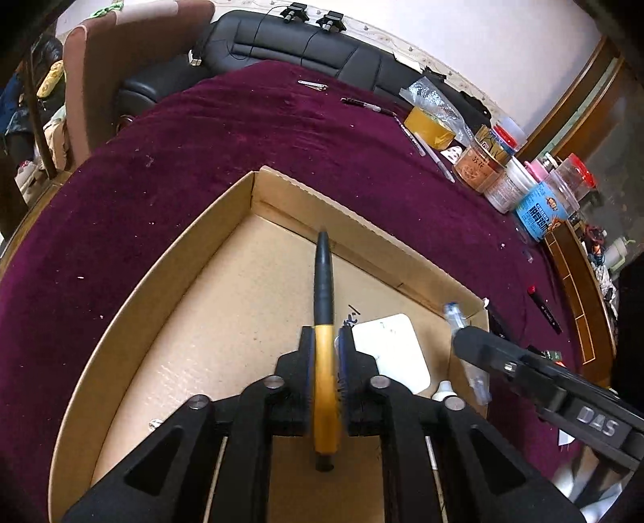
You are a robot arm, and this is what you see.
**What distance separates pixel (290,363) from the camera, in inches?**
3.5 in

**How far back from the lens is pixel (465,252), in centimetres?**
25.9 cm

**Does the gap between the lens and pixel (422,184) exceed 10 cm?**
yes

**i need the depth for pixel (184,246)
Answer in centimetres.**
10.8 cm

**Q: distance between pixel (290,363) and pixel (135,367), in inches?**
3.2 in

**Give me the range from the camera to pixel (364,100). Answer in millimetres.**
409 mm

